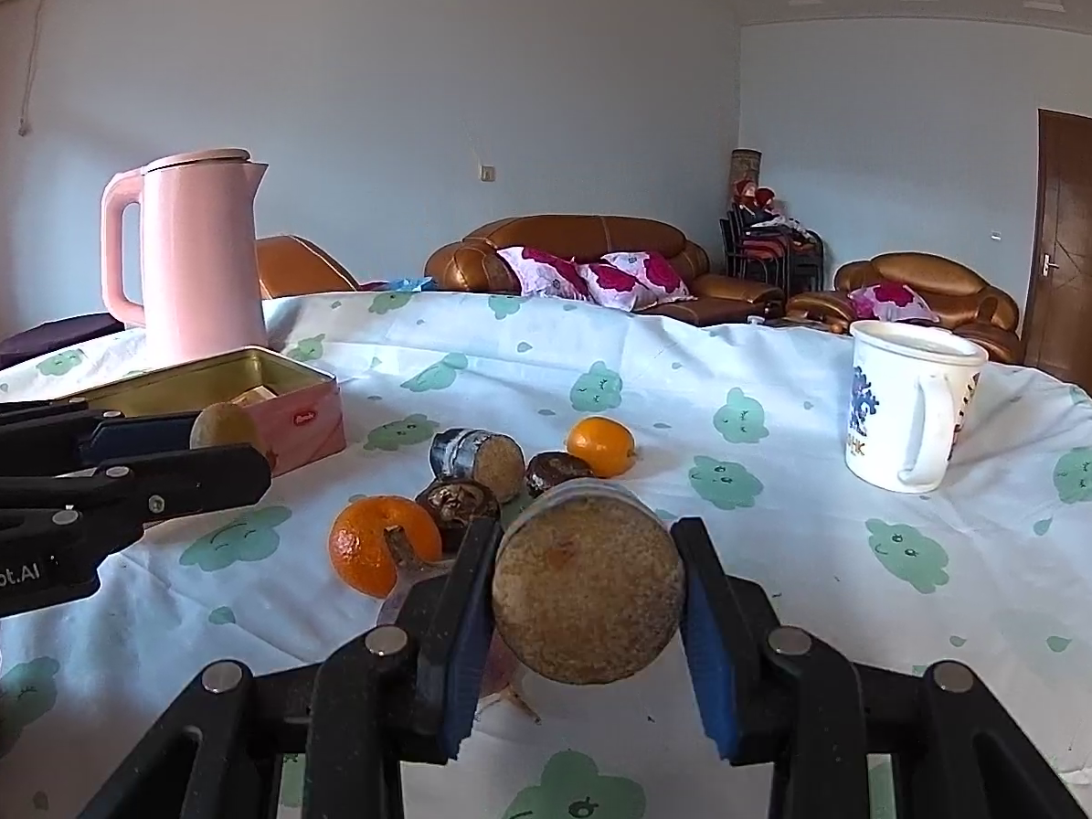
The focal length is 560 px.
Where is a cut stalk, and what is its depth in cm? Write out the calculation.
Position in the image: (588, 589)
Opposite edges: (495, 565), (683, 600)
Size in the image = √((683 − 495)² + (600 − 565)²) = 191 px
Physical size ≈ 3.5 cm
Distance from the camera = focal length × physical size ÷ size in the image = 560 × 3.5 ÷ 191 = 10.3 cm
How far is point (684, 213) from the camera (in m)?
4.169
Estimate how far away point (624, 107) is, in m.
3.536
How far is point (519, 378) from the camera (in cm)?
48.5
